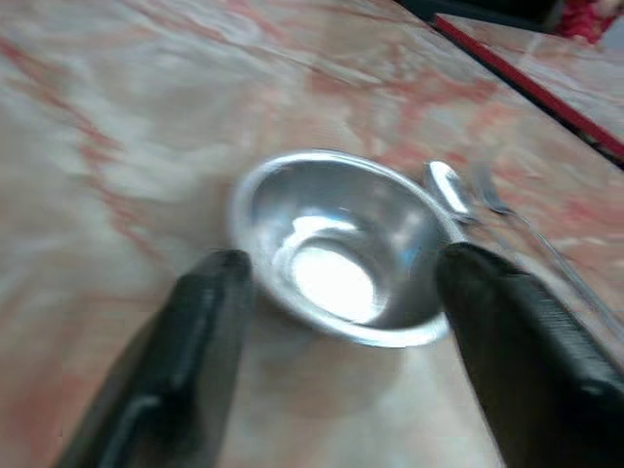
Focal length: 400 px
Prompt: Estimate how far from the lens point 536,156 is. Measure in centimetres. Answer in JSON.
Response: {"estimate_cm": 41.3}

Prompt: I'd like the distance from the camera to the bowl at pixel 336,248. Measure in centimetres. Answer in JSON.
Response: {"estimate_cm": 22.1}

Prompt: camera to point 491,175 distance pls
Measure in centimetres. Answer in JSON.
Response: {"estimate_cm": 35.4}

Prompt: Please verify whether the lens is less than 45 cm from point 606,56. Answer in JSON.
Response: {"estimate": false}

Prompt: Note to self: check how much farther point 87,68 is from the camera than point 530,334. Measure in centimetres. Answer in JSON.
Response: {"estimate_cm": 24.5}

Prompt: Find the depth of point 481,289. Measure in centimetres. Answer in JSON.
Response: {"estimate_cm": 8.2}

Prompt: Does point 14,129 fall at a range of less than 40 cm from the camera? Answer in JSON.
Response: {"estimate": true}

